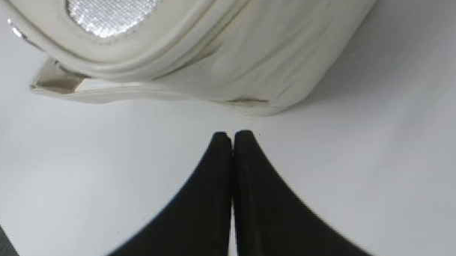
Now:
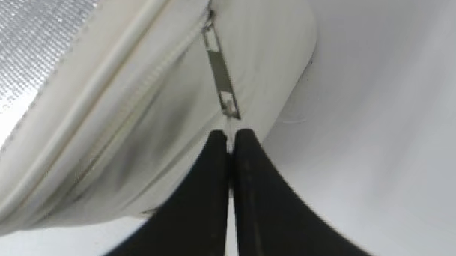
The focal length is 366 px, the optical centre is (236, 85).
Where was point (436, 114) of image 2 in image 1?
out of view
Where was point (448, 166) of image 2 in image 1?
out of view
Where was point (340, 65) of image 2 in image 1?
[405, 6]
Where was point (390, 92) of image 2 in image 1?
[452, 29]
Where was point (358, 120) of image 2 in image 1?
[420, 52]
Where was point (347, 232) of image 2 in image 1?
[405, 146]
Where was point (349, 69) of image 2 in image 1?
[414, 9]
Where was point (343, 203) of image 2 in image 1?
[403, 123]
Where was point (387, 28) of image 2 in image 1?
out of view
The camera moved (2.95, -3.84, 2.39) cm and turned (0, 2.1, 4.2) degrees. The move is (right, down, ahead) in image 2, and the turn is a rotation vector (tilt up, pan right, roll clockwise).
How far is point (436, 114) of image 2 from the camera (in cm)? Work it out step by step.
Match in image 1: out of view, so can't triangulate
Depth ~ 15.5 cm
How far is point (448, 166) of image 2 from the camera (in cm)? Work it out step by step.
Match in image 1: out of view, so can't triangulate
Depth ~ 14.8 cm
